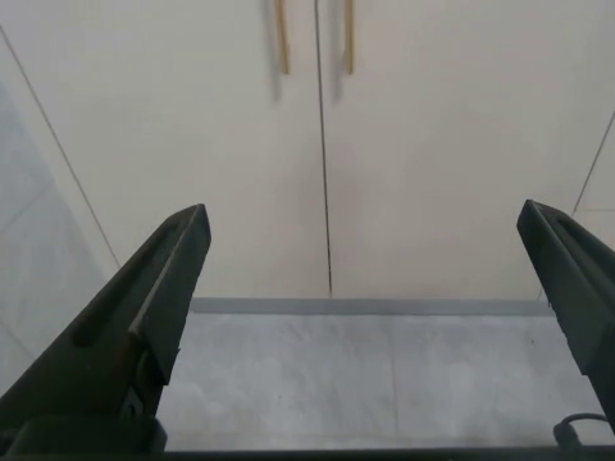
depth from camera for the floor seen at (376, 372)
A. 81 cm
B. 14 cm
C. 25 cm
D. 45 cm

A.

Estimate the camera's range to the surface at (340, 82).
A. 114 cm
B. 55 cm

B.

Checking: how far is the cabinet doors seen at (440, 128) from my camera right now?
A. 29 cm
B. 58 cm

B.

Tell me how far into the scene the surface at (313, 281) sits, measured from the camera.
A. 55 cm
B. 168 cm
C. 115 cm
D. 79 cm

D.

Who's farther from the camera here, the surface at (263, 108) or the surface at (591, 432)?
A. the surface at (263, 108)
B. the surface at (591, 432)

B.

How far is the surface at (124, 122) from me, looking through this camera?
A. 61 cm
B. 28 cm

A.

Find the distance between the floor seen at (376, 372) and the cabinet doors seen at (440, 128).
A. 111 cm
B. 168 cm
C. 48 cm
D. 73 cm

C.

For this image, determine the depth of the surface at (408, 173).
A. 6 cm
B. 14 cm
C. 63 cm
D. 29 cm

C.

